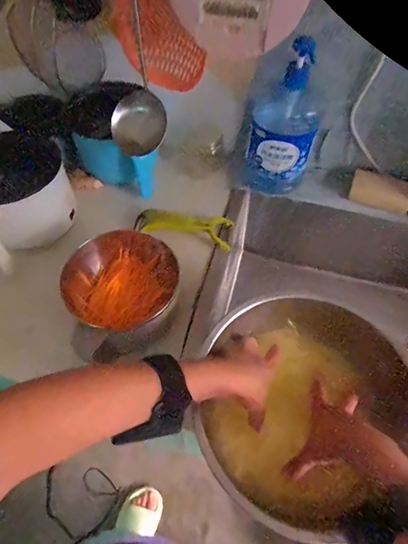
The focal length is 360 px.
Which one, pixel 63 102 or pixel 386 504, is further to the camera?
pixel 63 102

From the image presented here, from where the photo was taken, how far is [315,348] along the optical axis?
1.577ft

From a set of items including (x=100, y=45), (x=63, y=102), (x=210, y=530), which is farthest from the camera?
(x=210, y=530)

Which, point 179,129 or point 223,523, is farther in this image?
point 223,523

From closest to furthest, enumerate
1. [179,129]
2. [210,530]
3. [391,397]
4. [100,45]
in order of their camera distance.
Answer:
[391,397], [100,45], [179,129], [210,530]

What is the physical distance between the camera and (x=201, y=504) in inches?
42.42

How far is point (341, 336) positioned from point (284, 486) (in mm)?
193

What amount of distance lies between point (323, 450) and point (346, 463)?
0.03 meters

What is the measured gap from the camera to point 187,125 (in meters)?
0.64

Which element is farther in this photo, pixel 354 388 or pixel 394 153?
pixel 394 153

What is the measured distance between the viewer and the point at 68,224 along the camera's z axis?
649mm

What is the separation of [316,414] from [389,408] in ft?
0.27

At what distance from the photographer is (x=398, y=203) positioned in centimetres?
67.0

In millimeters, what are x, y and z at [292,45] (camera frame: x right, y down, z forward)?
(133, -344, 544)

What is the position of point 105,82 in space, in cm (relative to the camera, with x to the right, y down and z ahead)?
(-14.5, -28.0, 53.1)

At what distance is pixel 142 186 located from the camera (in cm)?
69.8

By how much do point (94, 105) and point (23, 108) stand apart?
10.3cm

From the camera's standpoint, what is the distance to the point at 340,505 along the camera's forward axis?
0.38m

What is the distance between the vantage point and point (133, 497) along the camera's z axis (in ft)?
3.37

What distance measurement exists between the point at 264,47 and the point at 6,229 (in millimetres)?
495

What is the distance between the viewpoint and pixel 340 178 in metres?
0.69

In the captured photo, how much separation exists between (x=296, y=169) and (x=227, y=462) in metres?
0.50

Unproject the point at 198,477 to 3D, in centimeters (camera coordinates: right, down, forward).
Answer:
(-1.6, 63.5, 110.5)
